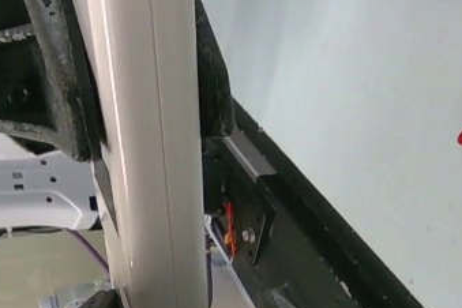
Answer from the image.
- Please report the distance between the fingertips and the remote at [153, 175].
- 6.2 cm
